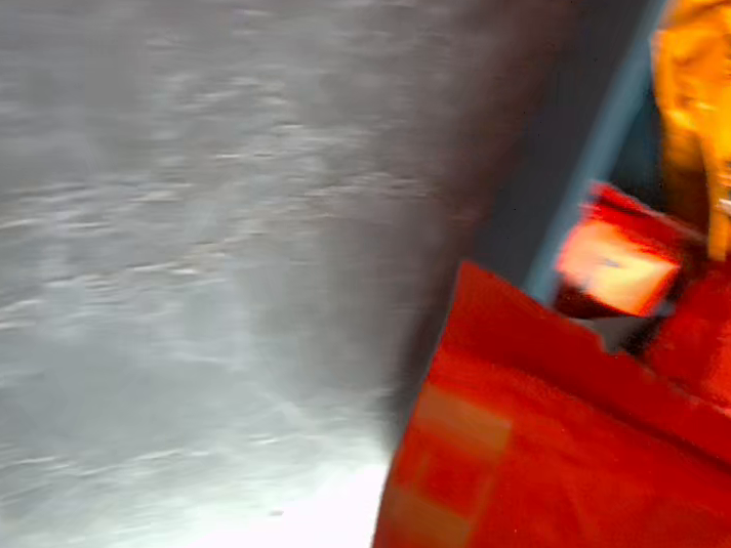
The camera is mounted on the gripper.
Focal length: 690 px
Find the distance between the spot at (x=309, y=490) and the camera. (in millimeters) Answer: 231 millimeters
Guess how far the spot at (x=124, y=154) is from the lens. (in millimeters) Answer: 196 millimeters
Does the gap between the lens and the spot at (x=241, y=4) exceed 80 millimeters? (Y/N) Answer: Y
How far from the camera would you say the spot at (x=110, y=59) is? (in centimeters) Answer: 19.1 centimeters
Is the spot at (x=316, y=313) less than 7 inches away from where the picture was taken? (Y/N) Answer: N
